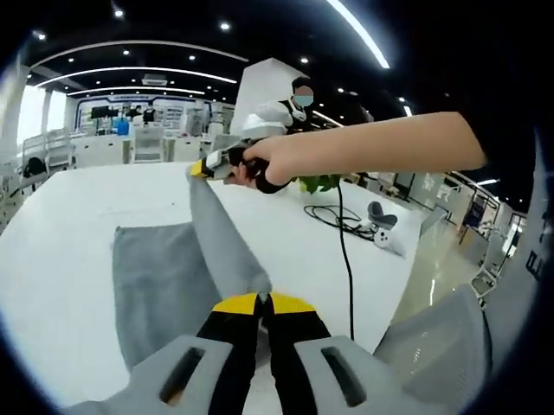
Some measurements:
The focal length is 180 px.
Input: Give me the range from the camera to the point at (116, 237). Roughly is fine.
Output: 1 ft
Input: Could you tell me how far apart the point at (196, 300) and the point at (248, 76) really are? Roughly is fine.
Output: 15 ft
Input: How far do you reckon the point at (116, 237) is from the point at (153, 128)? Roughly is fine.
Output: 9 ft
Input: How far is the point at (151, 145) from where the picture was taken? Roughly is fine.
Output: 7 ft
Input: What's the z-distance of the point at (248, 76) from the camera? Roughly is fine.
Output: 11 ft
